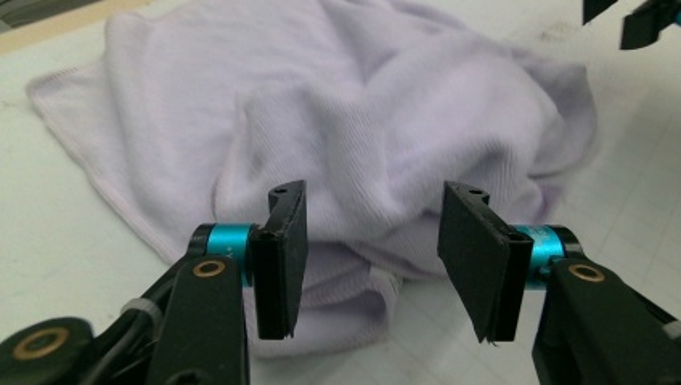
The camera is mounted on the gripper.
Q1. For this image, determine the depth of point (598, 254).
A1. 19.3 centimetres.

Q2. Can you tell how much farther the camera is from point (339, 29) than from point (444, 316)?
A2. 14.2 centimetres.

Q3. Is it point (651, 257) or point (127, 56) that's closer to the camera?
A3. Point (651, 257).

